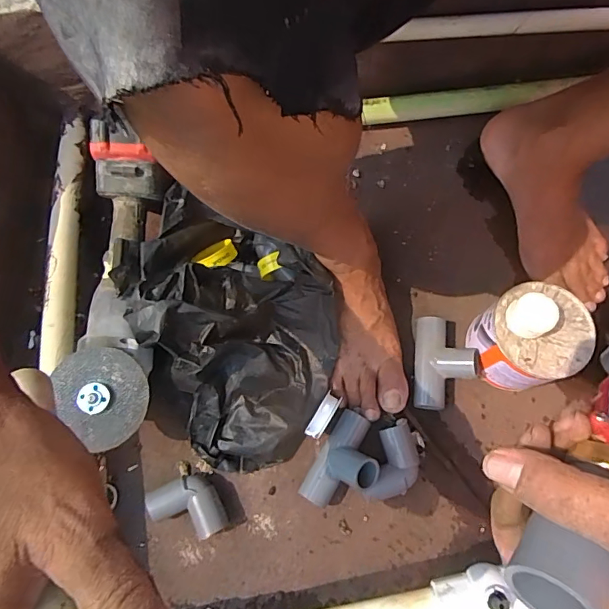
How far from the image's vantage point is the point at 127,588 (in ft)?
0.568

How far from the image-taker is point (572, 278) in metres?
0.554

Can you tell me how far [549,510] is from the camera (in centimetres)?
19.8

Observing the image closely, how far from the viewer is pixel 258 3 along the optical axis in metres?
0.154

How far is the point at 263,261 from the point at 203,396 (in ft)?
0.523

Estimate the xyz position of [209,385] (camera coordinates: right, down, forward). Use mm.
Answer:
(-99, 85, 480)

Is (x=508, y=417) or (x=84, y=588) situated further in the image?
(x=508, y=417)

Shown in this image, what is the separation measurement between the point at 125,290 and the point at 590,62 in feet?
2.170

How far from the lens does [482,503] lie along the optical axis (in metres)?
0.493

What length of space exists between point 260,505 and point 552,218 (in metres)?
0.458

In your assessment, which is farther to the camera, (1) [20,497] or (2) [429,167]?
(2) [429,167]

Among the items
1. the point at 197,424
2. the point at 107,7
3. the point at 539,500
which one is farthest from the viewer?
the point at 197,424

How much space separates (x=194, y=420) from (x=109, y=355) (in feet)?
0.357

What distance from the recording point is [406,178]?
62.2cm

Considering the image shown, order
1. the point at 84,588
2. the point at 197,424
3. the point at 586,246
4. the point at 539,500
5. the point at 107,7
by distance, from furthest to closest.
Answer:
the point at 586,246
the point at 197,424
the point at 539,500
the point at 84,588
the point at 107,7

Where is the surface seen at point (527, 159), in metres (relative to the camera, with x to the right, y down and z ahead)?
(0.250, -0.163, 0.516)

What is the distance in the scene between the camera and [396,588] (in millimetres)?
471

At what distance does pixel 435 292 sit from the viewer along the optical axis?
0.571 m

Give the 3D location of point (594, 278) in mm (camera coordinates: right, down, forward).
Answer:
(351, -31, 556)

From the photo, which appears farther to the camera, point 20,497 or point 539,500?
point 539,500

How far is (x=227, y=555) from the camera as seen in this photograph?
487mm

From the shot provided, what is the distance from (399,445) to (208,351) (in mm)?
227
